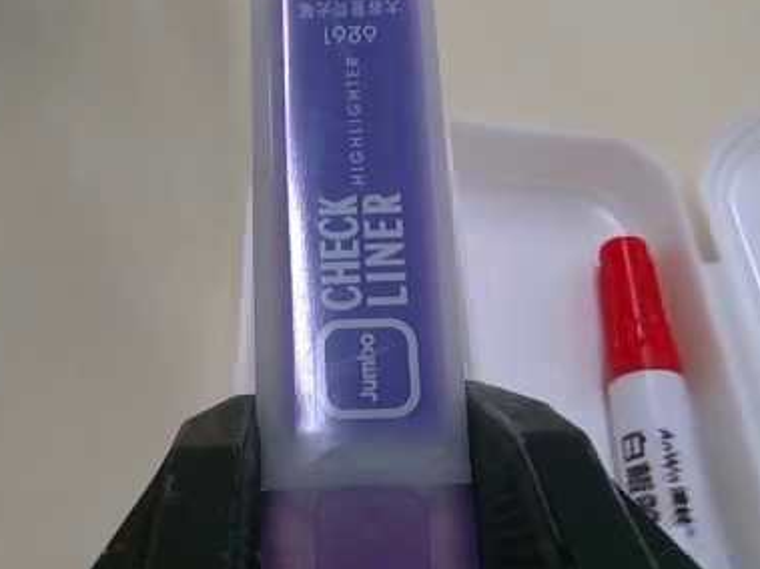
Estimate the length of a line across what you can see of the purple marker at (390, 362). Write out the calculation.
Physical span ≈ 2.4 cm
Opposite edges: (258, 366), (462, 360)
Apparent span = √((462 - 258)² + (366 - 360)²) = 204 px
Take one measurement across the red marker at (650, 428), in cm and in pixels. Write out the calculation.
Physical span ≈ 1.6 cm
Opposite edges: (614, 437), (692, 418)
Apparent span = √((692 - 614)² + (437 - 418)²) = 80 px
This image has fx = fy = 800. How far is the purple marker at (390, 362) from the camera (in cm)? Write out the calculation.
Distance = focal length · physical span / apparent span = 800 · 2.4 / 204 = 9.4 cm
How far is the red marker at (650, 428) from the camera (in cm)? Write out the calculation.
Distance = focal length · physical span / apparent span = 800 · 1.6 / 80 = 16.0 cm
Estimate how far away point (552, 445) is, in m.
0.076
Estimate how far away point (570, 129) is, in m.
0.202
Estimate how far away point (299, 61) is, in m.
0.101
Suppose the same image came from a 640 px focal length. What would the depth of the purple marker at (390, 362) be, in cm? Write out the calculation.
Distance = focal length · physical span / apparent span = 640 · 2.4 / 204 = 7.5 cm
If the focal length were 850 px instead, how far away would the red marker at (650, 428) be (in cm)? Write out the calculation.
Distance = focal length · physical span / apparent span = 850 · 1.6 / 80 = 17.0 cm
